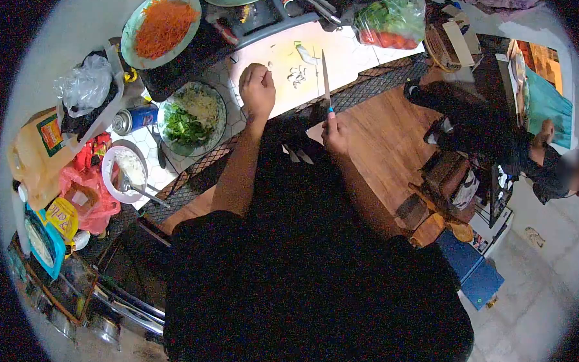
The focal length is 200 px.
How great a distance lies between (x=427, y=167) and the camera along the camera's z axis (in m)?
1.736

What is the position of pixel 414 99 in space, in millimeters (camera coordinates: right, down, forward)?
(1120, -761, 1435)

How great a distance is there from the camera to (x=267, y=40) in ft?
1.468

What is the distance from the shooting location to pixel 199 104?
48.5 cm

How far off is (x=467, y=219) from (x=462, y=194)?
52.5 centimetres

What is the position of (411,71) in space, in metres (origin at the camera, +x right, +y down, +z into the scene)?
(1.040, -0.971, 1.288)

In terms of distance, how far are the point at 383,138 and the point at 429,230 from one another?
106.1cm

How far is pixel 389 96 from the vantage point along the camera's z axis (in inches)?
56.76

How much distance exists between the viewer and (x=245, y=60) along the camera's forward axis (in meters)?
0.468

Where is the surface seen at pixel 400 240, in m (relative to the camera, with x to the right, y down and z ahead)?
(1.049, 0.565, 1.609)

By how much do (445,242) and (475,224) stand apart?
0.590 metres

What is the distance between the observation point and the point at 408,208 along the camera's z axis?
1.912m

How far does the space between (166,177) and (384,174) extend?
70.24 inches

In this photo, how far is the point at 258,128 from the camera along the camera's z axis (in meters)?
0.449

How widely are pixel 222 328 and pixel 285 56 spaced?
3.006 feet

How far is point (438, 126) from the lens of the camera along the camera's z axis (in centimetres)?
152.0

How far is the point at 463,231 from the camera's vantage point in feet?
5.381
